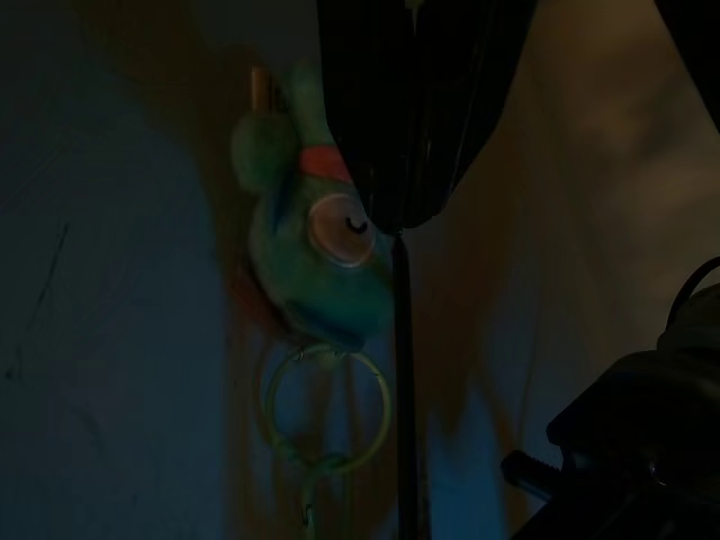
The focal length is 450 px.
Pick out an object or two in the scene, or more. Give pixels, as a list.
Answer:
- plush (322,253)
- ring (326,404)
- strap (402,371)

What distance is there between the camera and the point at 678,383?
146mm

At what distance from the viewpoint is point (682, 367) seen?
148 millimetres

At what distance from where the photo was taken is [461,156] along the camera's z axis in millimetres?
80
